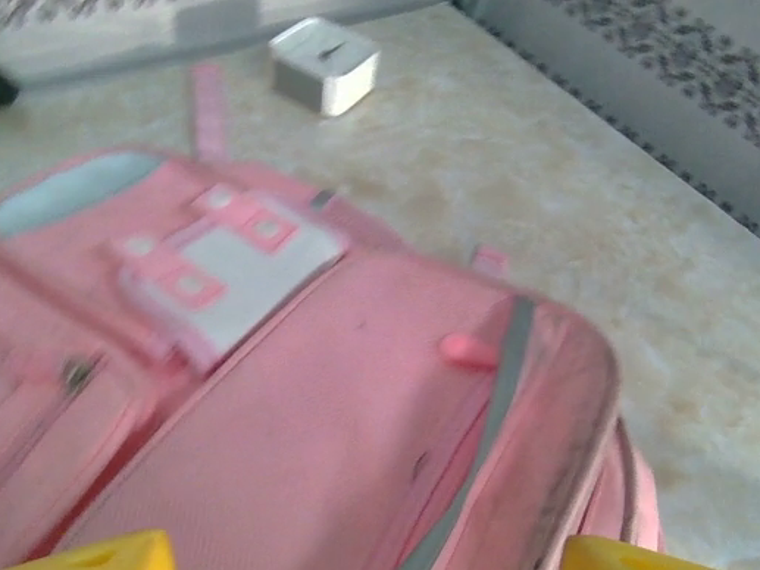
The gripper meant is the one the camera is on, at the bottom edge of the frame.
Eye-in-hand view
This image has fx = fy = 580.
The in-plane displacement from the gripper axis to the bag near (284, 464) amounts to 3.0 cm to the left and 5.9 cm down.
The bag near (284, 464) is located 12.3 cm from the end effector's fingertips.
